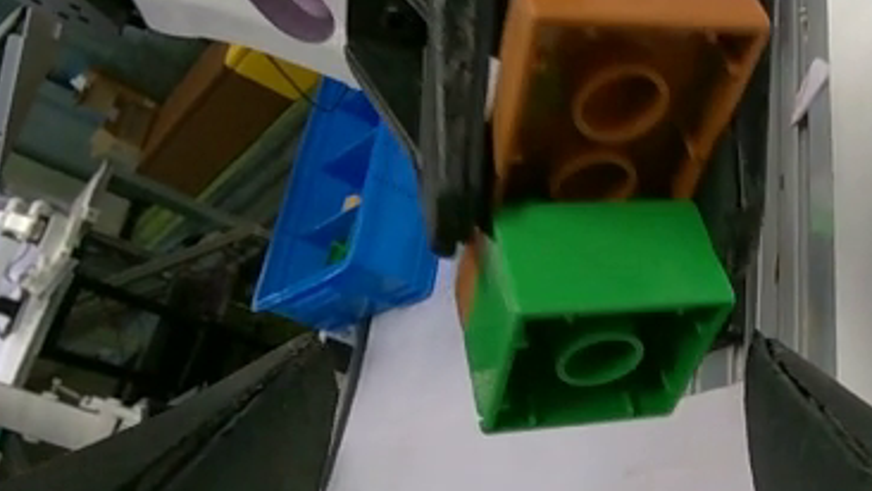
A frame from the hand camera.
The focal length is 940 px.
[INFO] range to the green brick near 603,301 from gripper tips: 29 millimeters.
